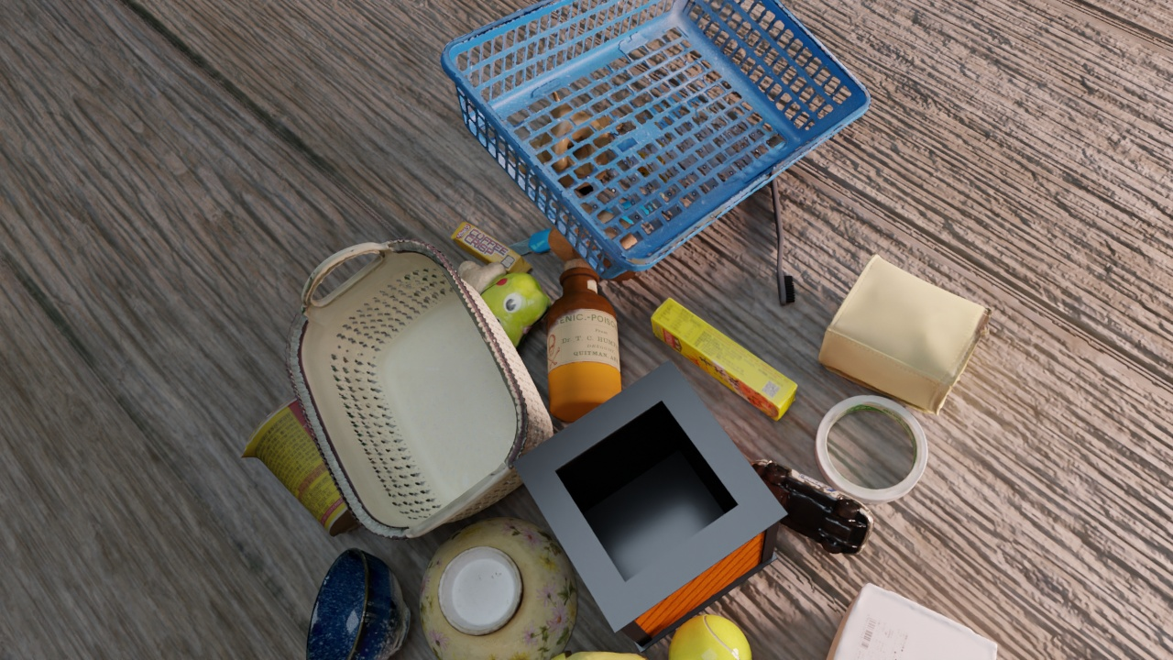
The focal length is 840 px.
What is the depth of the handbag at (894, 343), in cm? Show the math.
Edges: (840, 306), (965, 366)
True span: about 12.3 cm
Apparent span = sqrt((965 - 840)^2 + (366 - 306)^2) = 139 px
Distance = focal length * true span / apparent span = 840 * 12.3 / 139 = 74.3 cm
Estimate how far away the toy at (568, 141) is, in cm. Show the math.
Edges: (531, 141), (612, 140)
True span: about 8.5 cm
Apparent span = sqrt((612 - 531)^2 + (141 - 140)^2) = 81 px
Distance = focal length * true span / apparent span = 840 * 8.5 / 81 = 88.1 cm
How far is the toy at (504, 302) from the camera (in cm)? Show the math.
Edges: (465, 260), (524, 335)
True span: about 9.6 cm
Apparent span = sqrt((524 - 465)^2 + (335 - 260)^2) = 95 px
Distance = focal length * true span / apparent span = 840 * 9.6 / 95 = 84.9 cm
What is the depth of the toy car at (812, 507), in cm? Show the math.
Edges: (752, 465), (871, 530)
True span: about 11.5 cm
Apparent span = sqrt((871 - 752)^2 + (530 - 465)^2) = 136 px
Distance = focal length * true span / apparent span = 840 * 11.5 / 136 = 71.0 cm
